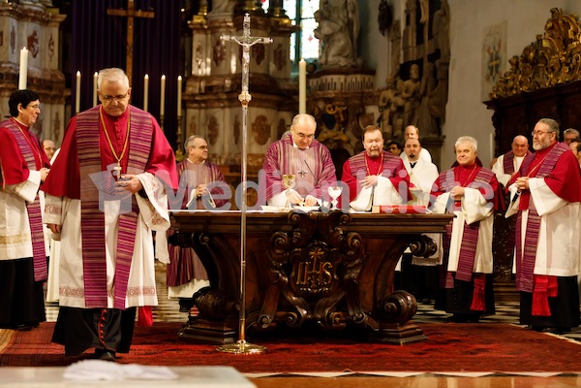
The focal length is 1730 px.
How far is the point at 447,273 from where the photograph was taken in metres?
16.5

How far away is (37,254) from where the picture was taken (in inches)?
545

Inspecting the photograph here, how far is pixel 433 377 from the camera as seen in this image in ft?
32.9

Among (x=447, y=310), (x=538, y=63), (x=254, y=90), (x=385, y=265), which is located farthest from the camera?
(x=254, y=90)

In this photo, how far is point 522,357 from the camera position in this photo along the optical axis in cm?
1162

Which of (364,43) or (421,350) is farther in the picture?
(364,43)

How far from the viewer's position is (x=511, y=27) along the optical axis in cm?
2574

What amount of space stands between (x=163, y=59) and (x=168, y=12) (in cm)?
97

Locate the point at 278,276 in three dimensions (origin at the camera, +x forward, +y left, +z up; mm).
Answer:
(12450, 87, -596)

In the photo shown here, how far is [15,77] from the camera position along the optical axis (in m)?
29.6

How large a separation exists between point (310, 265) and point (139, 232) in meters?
2.06

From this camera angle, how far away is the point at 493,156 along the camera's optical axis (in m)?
23.4

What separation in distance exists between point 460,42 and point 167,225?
1848 centimetres

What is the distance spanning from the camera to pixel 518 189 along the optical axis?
1487 centimetres

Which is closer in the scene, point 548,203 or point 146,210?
point 146,210

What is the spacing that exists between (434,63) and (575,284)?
15.7m

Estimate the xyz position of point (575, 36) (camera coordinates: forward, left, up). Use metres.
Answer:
(21.34, -3.52, 1.94)

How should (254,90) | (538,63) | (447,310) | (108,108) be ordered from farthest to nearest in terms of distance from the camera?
(254,90), (538,63), (447,310), (108,108)

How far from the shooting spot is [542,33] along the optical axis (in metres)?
23.8

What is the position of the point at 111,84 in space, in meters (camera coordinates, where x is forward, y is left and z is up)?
(10.64, 1.10, 0.67)

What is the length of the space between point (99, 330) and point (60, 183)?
0.94 m

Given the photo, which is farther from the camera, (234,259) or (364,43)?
(364,43)

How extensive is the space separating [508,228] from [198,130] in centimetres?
1274
